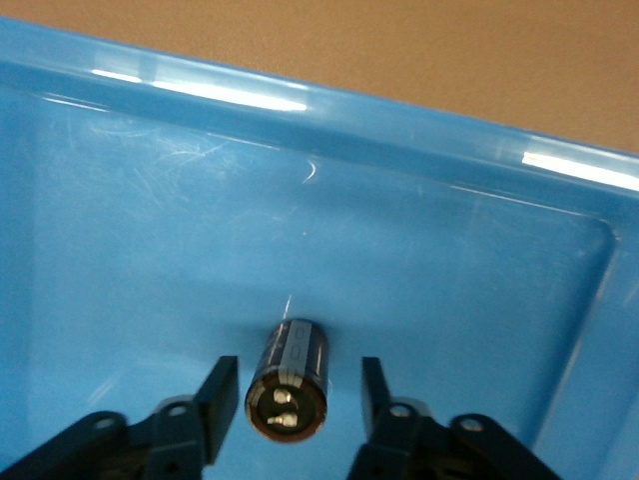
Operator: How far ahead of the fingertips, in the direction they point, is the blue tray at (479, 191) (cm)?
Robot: 0.7 cm
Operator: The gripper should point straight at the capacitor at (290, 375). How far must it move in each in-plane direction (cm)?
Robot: left by 0.1 cm; up by 1.9 cm
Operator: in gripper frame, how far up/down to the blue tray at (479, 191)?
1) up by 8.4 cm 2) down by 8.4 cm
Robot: 1
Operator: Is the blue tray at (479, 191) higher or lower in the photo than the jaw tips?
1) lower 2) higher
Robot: 2
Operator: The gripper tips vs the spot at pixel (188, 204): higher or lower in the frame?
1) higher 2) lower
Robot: 2
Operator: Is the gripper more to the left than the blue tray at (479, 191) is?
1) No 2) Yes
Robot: 2
